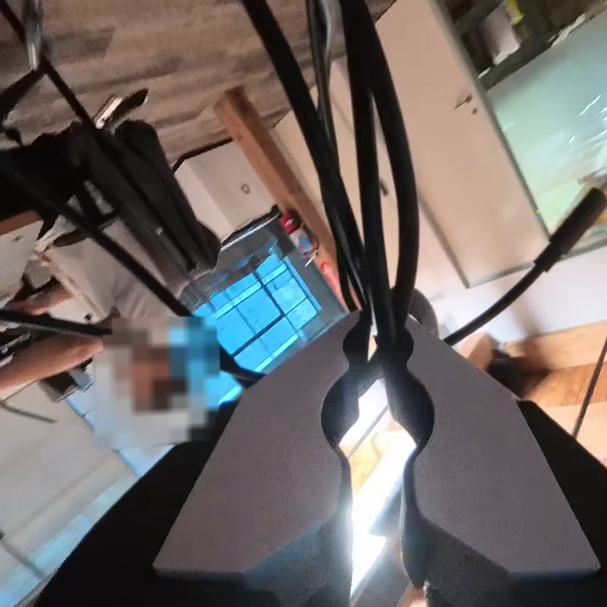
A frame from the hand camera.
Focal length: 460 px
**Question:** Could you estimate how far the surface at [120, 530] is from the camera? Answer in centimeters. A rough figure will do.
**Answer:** 7 centimeters

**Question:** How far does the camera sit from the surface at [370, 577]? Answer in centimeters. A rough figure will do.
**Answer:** 215 centimeters

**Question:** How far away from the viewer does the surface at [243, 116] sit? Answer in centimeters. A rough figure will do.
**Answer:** 352 centimeters

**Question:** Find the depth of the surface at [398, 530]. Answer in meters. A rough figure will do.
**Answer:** 2.44 meters

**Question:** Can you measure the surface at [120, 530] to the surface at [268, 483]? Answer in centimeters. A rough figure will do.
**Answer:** 2 centimeters

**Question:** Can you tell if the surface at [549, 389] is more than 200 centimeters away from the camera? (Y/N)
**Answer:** Y

